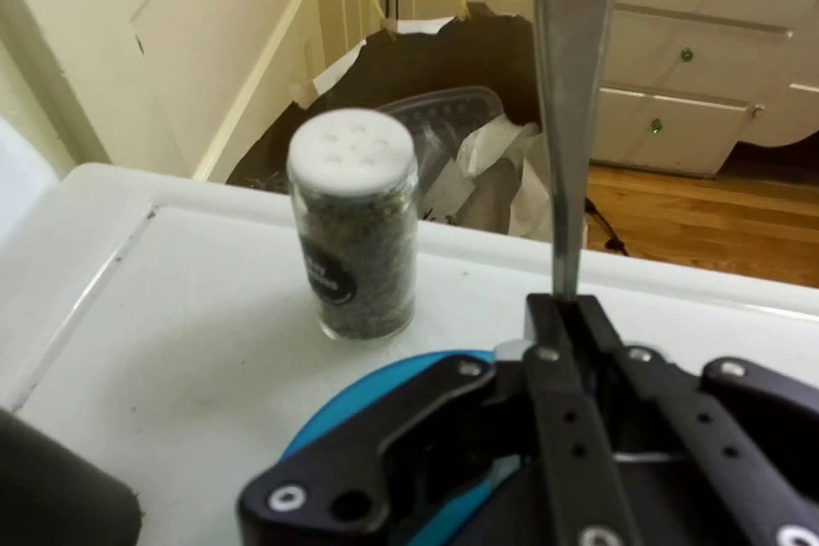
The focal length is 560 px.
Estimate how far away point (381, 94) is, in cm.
53.7
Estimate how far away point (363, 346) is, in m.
0.236
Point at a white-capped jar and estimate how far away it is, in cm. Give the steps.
Pixel: (350, 146)
Opposite edges: (299, 230), (416, 217)
Size in pixels = √((416 - 299)² + (230 - 217)²) = 118 px
Real size ≈ 4.0 cm
Distance = focal length × real size / size in pixels = 560 × 4.0 / 118 = 19.0 cm
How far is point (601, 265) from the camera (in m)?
0.271
